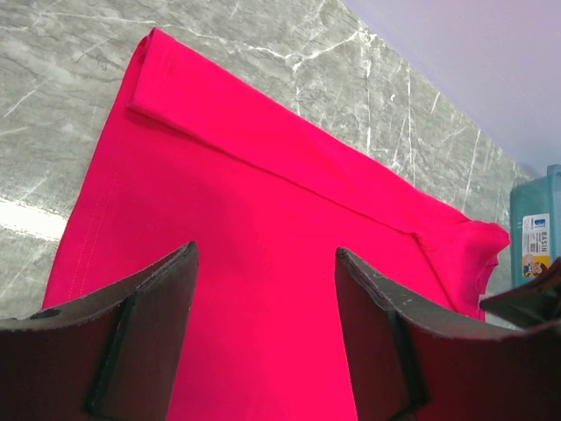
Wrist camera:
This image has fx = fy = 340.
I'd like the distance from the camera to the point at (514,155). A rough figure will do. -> 30 in.
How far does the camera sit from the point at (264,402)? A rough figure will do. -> 13 in.
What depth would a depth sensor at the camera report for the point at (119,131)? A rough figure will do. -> 11 in.
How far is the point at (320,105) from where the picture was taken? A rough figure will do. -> 17 in.
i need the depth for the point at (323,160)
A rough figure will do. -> 17 in.
